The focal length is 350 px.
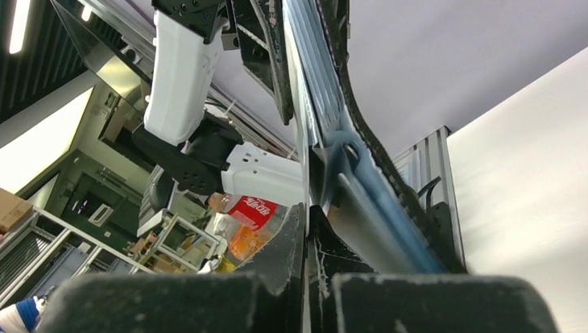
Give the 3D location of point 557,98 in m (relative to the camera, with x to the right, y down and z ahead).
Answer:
(0.389, -0.100, 0.492)

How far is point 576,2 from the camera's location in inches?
20.14

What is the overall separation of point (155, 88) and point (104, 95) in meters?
4.866

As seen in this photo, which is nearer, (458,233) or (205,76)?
(205,76)

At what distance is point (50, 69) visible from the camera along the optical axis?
3768mm

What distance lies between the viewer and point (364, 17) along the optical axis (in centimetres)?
60.7

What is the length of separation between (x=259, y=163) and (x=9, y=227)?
3.399 m

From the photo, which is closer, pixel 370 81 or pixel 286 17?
pixel 286 17

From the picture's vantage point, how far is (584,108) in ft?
1.456

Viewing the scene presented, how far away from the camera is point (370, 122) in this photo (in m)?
0.743

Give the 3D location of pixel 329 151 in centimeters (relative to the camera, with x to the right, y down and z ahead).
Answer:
(1.1, -0.5, 10.9)

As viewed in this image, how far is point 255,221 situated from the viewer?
0.735m

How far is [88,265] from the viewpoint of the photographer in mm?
3251

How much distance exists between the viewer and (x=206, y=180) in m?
0.466

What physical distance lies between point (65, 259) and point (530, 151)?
3.799 metres

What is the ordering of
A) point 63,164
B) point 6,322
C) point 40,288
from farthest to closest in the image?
point 63,164
point 40,288
point 6,322

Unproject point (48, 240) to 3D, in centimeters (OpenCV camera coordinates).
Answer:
(-224.1, 68.0, 326.1)

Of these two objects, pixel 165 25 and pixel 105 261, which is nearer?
pixel 165 25

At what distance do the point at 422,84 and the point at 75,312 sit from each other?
702 mm

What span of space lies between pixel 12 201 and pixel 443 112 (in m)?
3.567

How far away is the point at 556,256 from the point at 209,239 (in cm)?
463.7

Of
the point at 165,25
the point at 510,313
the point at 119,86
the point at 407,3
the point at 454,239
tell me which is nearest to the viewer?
the point at 510,313

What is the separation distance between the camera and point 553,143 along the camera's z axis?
450 mm
